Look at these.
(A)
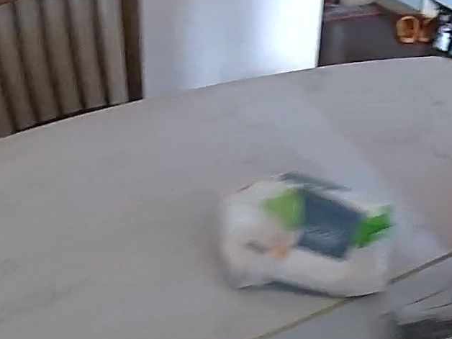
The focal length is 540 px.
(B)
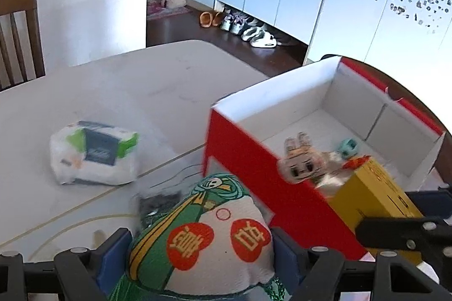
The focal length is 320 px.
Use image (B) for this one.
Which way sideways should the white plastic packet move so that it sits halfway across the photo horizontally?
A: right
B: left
A
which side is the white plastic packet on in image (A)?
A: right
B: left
A
